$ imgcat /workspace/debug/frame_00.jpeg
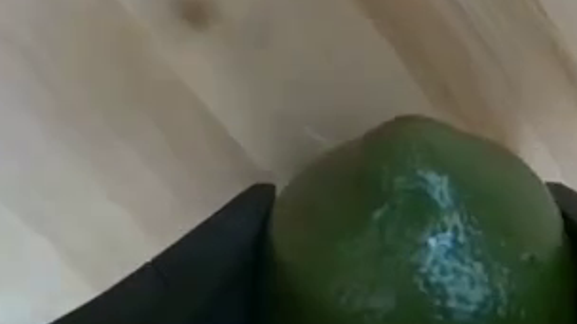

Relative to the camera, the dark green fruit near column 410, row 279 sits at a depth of 7.6 centimetres.
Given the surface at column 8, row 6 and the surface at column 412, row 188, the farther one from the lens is the surface at column 8, row 6.
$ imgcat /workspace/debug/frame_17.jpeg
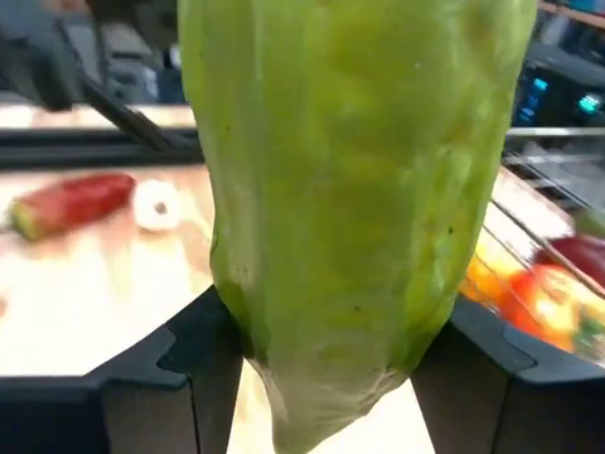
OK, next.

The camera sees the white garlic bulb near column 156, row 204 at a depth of 37.8 centimetres.
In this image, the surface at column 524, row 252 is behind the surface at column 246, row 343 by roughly 36.7 centimetres.
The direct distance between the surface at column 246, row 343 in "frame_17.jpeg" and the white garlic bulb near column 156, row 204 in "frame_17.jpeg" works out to 31.9 centimetres.
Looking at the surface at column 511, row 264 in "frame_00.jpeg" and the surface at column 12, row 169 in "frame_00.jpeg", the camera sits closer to the surface at column 511, row 264 in "frame_00.jpeg".
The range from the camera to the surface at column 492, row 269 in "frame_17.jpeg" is 34.7 centimetres.
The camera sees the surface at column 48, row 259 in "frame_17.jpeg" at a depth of 35.1 centimetres.
